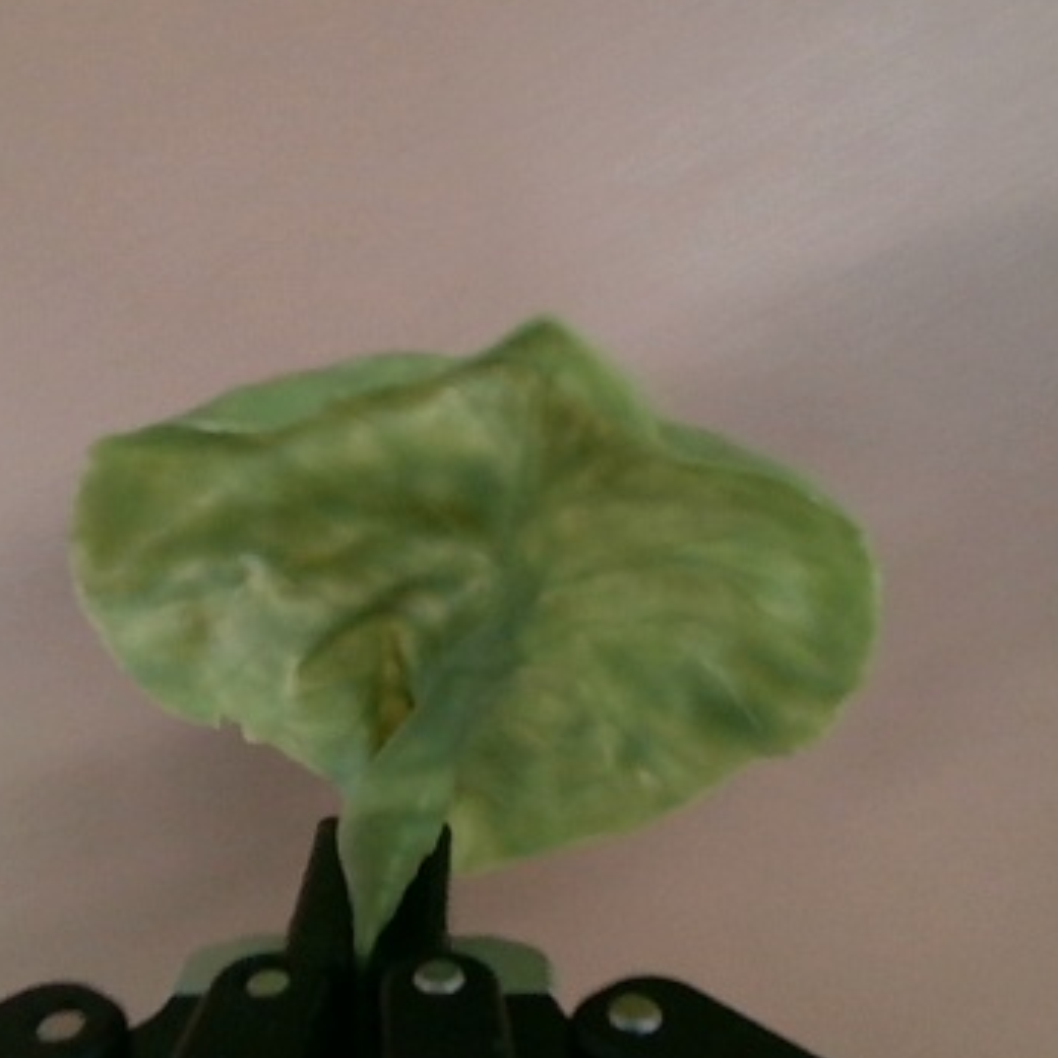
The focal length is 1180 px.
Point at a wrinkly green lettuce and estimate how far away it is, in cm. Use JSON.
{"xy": [504, 599], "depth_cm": 20.1}
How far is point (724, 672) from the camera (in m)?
0.198
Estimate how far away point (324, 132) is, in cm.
27.2
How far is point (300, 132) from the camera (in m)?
0.272
